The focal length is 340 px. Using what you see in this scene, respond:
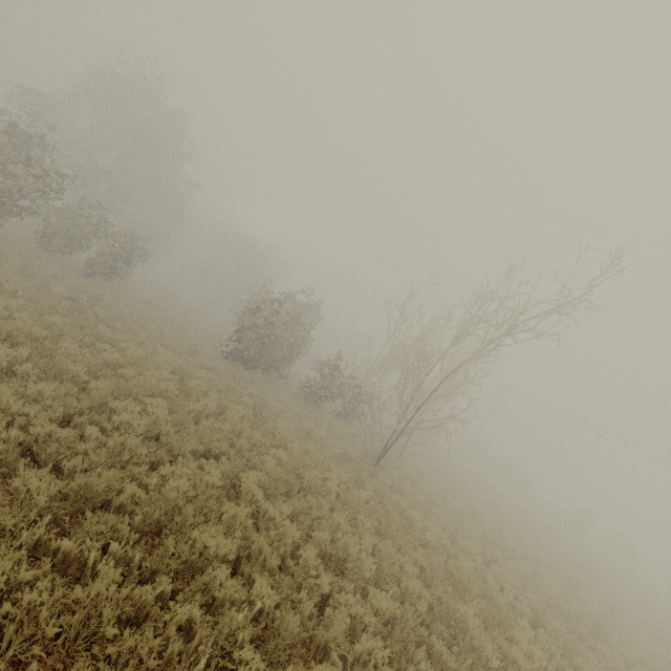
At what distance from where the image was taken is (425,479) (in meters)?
18.4

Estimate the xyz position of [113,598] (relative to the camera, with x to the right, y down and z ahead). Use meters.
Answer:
(-2.35, 2.79, 3.56)

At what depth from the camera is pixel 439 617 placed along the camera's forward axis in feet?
22.6

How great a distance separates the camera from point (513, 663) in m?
6.98

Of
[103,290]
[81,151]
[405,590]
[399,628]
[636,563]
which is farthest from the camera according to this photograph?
[636,563]

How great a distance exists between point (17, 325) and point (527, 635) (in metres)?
14.8

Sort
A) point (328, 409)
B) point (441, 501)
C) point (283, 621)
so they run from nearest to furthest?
point (283, 621) → point (441, 501) → point (328, 409)

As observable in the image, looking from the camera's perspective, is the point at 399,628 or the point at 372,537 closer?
the point at 399,628

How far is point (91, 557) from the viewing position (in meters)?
4.00

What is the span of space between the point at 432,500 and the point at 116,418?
13289mm

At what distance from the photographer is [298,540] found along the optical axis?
22.7ft

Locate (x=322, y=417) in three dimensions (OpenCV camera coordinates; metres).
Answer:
(-0.77, 4.83, 19.69)

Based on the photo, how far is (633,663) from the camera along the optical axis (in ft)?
32.3

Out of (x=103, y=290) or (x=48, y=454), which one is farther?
(x=103, y=290)

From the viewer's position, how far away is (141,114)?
2914cm

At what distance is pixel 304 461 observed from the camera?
1024 centimetres

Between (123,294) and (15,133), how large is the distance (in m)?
9.73

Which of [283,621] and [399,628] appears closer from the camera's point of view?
[283,621]

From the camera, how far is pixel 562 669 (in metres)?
7.63

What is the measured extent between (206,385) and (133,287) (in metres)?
19.5
